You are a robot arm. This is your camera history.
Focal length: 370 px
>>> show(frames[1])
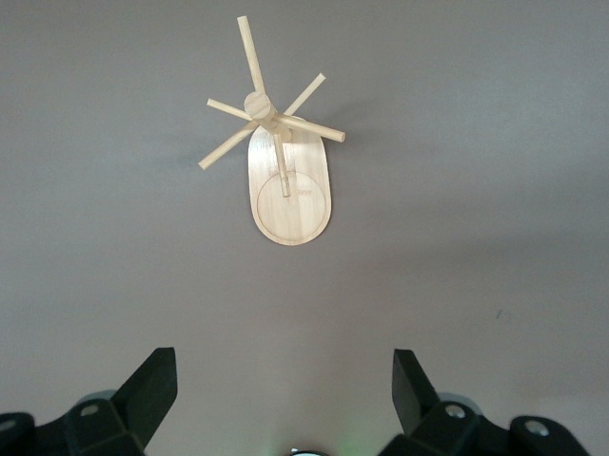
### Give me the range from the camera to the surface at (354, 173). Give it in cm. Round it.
63 cm or so.

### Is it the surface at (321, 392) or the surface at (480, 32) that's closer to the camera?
It looks like the surface at (480, 32) is nearer.

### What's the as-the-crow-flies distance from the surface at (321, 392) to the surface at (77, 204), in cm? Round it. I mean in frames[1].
Around 56 cm.

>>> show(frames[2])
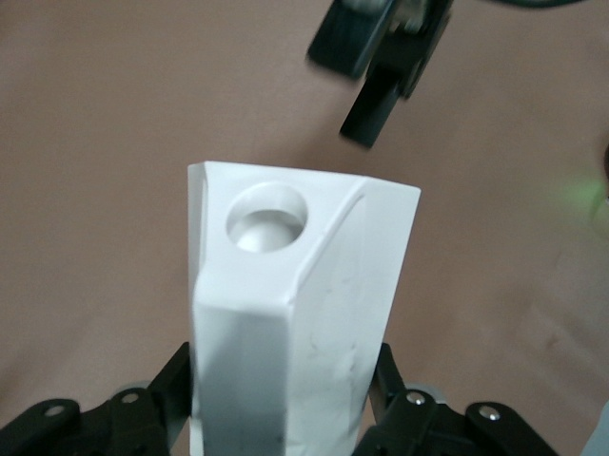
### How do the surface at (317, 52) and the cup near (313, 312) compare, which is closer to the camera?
The closer one is the cup near (313, 312).

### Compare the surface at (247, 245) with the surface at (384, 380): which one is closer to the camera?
Going with the surface at (247, 245).

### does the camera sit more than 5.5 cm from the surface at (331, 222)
yes

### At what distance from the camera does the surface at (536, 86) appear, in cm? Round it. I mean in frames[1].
That's 60 cm.

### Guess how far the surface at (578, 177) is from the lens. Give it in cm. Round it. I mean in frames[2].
Roughly 65 cm.

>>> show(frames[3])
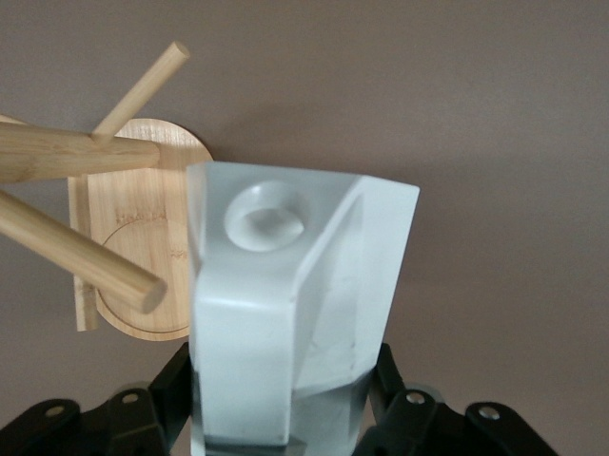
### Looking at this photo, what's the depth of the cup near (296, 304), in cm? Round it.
The camera is 9 cm from the cup near (296, 304).

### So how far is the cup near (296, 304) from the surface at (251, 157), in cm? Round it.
Approximately 29 cm.

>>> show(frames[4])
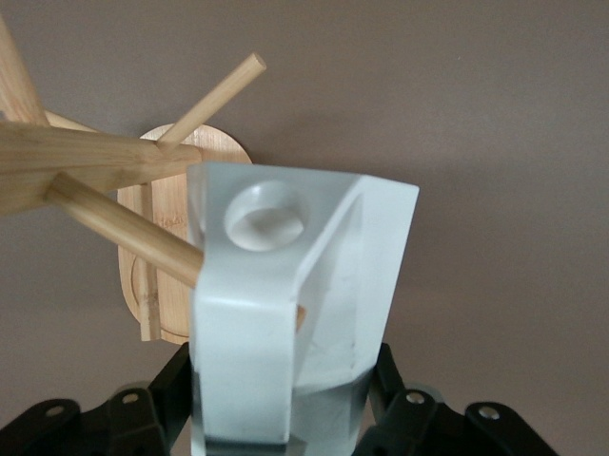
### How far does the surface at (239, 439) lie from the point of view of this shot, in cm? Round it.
11 cm or so.

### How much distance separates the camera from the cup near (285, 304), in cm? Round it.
Depth: 9 cm.

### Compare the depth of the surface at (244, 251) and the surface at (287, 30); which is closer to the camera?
The surface at (244, 251).

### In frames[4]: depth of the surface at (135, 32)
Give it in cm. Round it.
It's 32 cm away.

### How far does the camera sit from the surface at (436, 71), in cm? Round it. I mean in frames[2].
The surface at (436, 71) sits about 60 cm away.

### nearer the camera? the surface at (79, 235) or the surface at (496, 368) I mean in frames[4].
Looks like the surface at (79, 235).

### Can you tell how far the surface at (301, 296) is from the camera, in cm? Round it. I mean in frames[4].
Roughly 11 cm.

